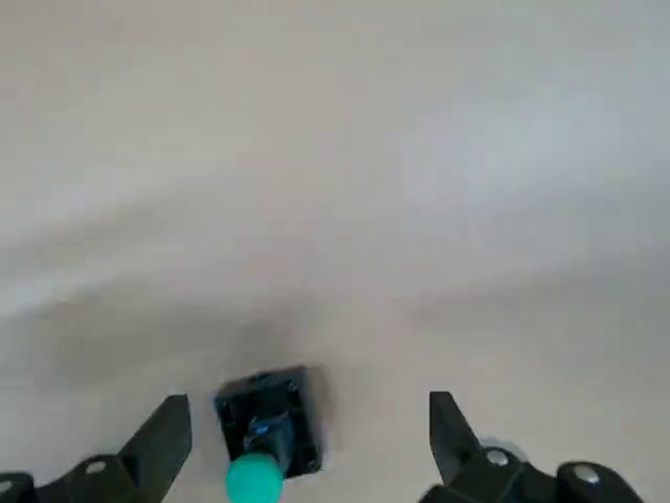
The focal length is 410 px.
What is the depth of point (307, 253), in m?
0.342
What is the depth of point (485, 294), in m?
0.333
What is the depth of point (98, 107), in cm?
34.9
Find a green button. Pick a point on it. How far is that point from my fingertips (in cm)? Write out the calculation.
Where the fingertips would meet: at (314, 395), depth ≈ 15.6 cm
Green button: at (253, 480), depth ≈ 27.5 cm
Forward = object depth - fingertip depth = 27.5 - 15.6 = 11.9 cm
Right of the fingertips ≈ -4.8 cm
Down from the fingertips ≈ 10.0 cm
Straight-line distance = √(forward² + right² + down²) = √(11.9² + (-4.8)² + 10.0²) = 16.3 cm
